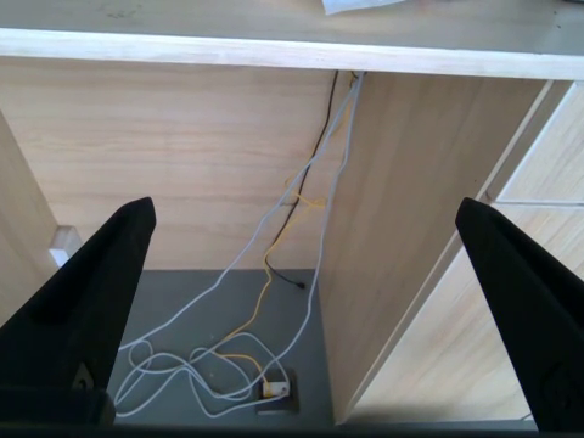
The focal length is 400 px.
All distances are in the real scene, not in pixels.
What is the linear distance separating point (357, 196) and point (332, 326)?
1.226 feet

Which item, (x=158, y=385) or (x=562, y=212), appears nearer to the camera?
(x=562, y=212)

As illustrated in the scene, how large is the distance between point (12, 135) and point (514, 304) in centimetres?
103.5

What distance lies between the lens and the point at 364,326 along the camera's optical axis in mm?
784

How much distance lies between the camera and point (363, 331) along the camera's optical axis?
0.792 meters

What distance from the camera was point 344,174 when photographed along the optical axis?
36.85 inches

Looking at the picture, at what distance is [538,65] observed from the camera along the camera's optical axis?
0.280m

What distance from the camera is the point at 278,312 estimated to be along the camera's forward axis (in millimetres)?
1181

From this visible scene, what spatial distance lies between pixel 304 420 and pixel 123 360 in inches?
19.88

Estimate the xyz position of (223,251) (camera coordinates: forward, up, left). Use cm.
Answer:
(119.5, -9.6, 20.2)

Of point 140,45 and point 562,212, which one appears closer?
point 140,45

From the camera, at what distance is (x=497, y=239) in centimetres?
11.0

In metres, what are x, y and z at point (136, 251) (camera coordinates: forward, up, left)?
(0.115, -0.009, 0.044)

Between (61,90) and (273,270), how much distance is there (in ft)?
2.431

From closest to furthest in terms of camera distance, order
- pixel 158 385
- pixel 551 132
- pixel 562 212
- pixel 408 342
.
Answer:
1. pixel 551 132
2. pixel 562 212
3. pixel 408 342
4. pixel 158 385

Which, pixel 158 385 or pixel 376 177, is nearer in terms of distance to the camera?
pixel 376 177

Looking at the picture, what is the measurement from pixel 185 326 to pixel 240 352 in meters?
0.174

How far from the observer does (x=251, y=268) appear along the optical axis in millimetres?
1261

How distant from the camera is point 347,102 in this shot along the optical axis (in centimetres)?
83.0

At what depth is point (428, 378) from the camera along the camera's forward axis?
0.740 metres

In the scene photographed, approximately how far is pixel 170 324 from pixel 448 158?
915 mm

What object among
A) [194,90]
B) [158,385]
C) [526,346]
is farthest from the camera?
[158,385]

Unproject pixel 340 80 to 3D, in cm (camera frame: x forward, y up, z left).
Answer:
(81.9, 27.5, -9.6)
